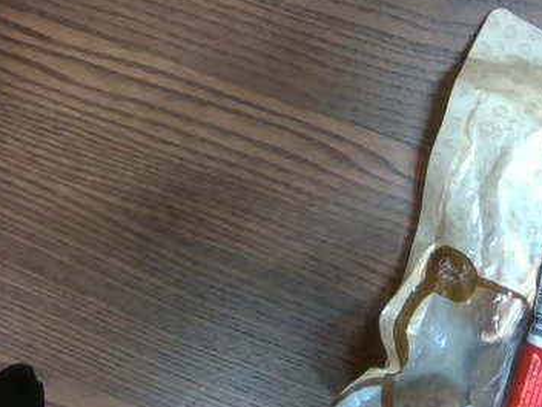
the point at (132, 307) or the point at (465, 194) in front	the point at (465, 194)
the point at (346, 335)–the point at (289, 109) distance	0.105 m
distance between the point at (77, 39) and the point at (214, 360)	0.160 m
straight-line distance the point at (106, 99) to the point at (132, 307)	0.098 m
